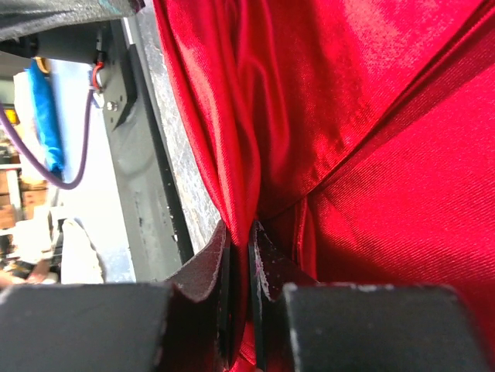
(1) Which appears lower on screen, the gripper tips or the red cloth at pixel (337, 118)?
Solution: The gripper tips.
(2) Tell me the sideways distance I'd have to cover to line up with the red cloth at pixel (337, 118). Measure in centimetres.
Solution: 3.5cm right.
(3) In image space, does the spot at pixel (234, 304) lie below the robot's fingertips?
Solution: Yes.
